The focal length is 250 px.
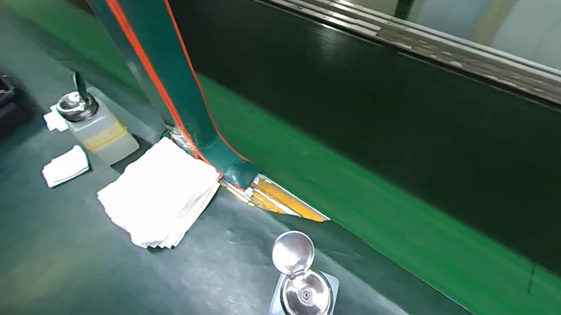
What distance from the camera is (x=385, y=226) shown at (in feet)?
1.042

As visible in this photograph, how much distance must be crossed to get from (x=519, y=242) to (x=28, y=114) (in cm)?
92.2

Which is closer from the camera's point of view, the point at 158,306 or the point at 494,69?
the point at 158,306

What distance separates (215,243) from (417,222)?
0.250m

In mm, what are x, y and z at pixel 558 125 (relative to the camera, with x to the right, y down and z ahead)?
(478, -55, 438)

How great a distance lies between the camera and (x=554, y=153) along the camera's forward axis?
17.80 inches

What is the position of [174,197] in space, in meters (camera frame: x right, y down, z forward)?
(-0.134, 0.051, 0.322)

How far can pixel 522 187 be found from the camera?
486mm

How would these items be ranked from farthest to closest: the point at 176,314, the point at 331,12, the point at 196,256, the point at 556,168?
the point at 331,12
the point at 556,168
the point at 196,256
the point at 176,314

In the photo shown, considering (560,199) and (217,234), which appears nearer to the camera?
(217,234)

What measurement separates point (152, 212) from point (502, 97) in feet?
1.992

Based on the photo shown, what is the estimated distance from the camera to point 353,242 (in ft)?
1.026

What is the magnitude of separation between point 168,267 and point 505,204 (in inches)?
24.11

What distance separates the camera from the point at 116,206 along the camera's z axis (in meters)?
0.317

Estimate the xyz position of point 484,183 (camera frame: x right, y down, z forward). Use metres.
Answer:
(0.408, 0.051, 0.510)

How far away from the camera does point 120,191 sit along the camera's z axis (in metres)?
0.326

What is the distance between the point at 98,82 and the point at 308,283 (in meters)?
0.581

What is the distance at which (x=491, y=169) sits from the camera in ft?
1.642

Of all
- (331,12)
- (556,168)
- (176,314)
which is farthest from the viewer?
(331,12)

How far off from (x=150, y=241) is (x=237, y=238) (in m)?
0.100

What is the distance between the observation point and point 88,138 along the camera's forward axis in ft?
1.074

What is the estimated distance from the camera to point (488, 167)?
0.502m

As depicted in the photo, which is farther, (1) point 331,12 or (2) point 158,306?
(1) point 331,12
